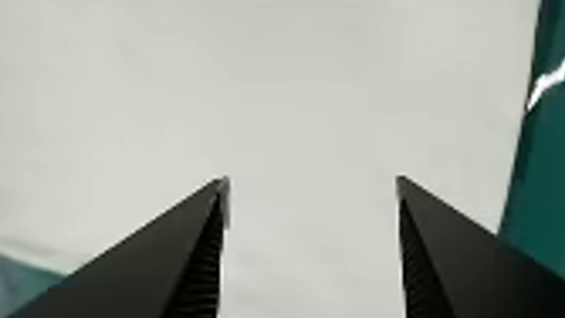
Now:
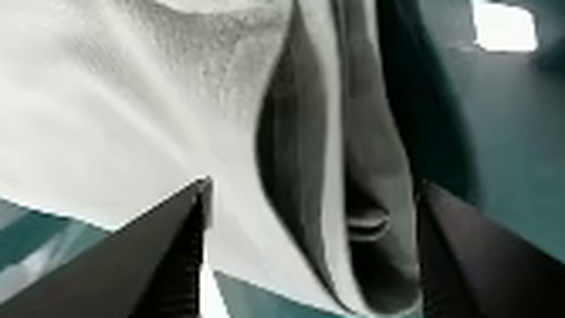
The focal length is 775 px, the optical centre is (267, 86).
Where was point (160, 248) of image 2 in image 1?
on the gripper
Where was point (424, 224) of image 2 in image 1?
on the gripper
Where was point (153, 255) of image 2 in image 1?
on the gripper
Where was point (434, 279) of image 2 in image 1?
on the gripper
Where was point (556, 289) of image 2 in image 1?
on the gripper
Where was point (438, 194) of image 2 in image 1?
on the gripper
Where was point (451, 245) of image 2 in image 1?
on the gripper
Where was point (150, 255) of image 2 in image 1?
on the gripper
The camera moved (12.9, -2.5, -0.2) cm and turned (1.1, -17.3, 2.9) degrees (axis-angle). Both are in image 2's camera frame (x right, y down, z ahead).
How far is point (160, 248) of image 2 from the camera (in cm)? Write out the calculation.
Match in image 1: it moves with the camera, so can't triangulate
Depth by eye ≈ 12.9 cm
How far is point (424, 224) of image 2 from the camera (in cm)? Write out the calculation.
Match in image 1: it moves with the camera, so can't triangulate
Depth by eye ≈ 16.7 cm
